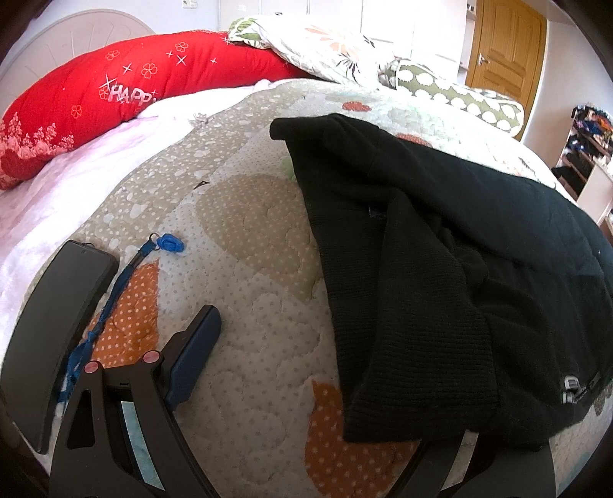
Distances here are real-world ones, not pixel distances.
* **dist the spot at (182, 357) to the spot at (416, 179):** 0.155 metres
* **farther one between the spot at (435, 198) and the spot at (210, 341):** The spot at (435, 198)
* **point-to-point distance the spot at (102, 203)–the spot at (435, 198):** 0.281 metres
